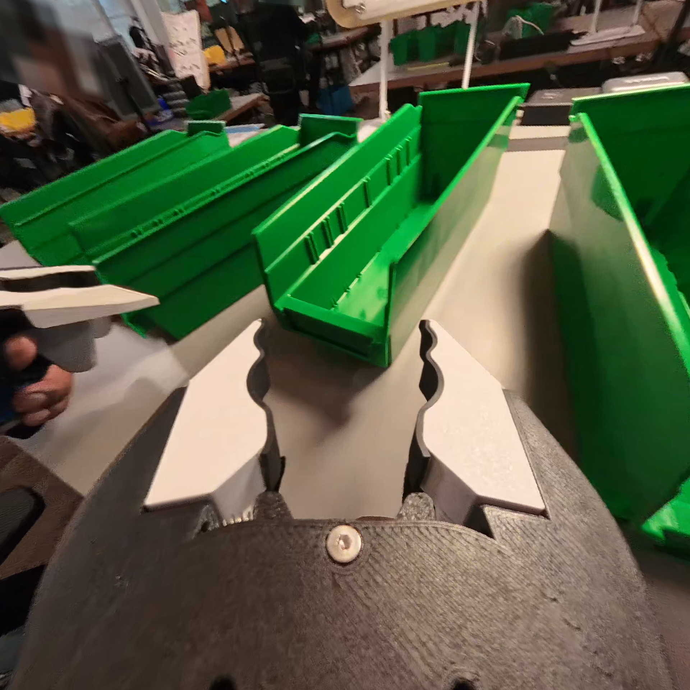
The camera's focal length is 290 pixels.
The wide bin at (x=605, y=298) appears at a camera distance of 148 mm.
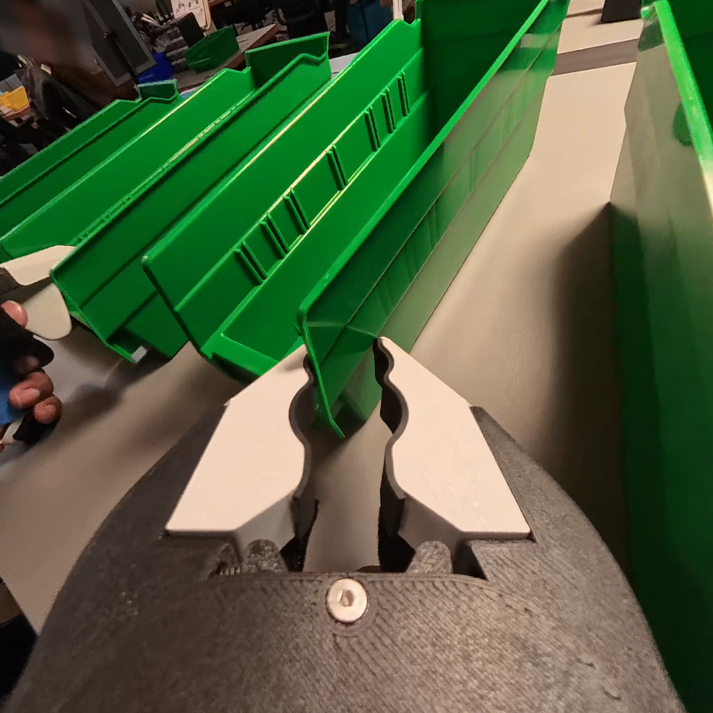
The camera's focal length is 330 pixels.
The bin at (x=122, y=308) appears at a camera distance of 220 mm.
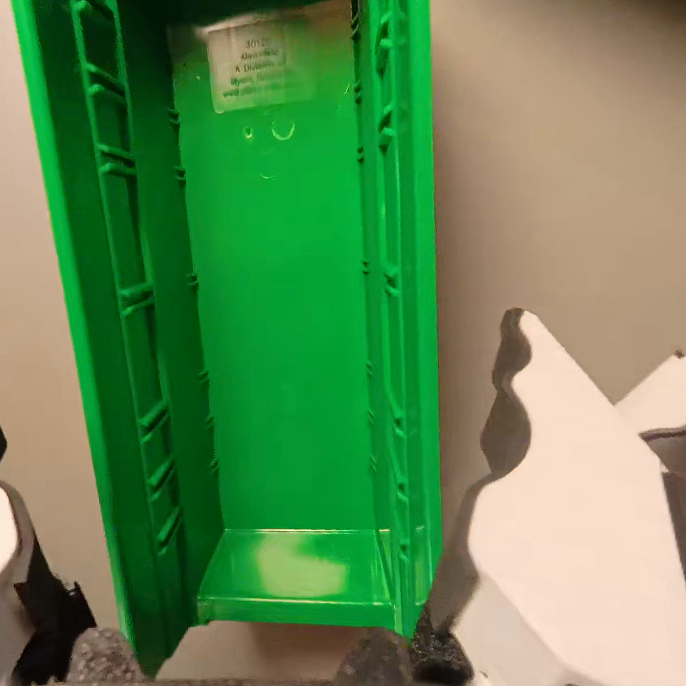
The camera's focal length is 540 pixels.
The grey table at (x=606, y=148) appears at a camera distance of 265 mm.
